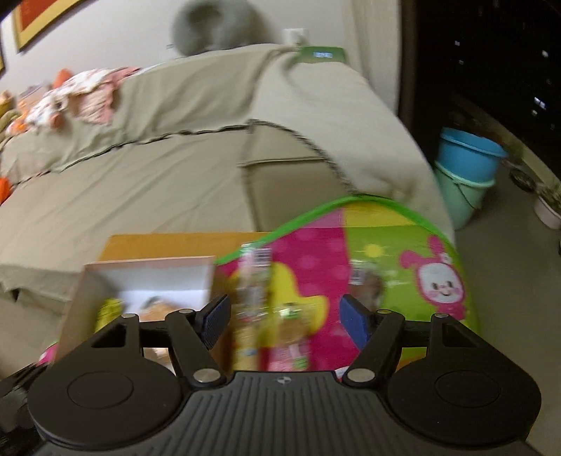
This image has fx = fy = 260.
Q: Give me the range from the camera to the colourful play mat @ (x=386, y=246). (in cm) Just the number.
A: 34.5
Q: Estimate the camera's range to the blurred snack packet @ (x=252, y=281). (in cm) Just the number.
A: 31.3
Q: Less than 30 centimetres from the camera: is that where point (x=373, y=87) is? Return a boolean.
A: false
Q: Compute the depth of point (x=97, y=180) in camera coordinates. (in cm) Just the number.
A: 69.4
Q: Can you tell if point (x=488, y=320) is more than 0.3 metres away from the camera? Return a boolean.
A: true
